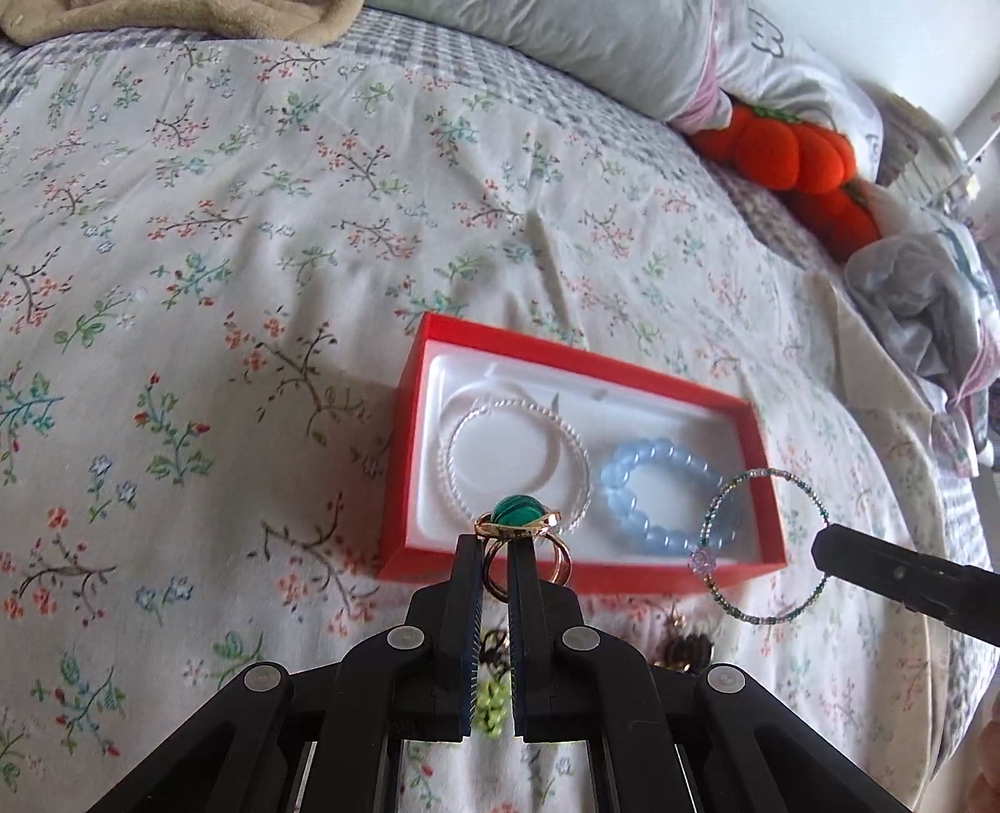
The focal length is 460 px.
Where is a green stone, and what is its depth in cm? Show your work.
Position in the image: (519, 509)
Edges: (493, 510), (545, 510)
Size in the image = 545 - 493 = 52 px
Real size ≈ 1.4 cm
Distance = focal length × real size / size in the image = 460 × 1.4 / 52 = 12.4 cm
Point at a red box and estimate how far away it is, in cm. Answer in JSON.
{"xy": [404, 563], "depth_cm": 14.6}
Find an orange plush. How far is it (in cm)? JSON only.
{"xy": [800, 159], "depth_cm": 57.9}
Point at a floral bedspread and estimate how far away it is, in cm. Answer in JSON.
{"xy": [234, 229], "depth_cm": 21.5}
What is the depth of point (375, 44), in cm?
32.2
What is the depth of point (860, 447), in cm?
38.5
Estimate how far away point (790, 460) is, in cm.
32.3
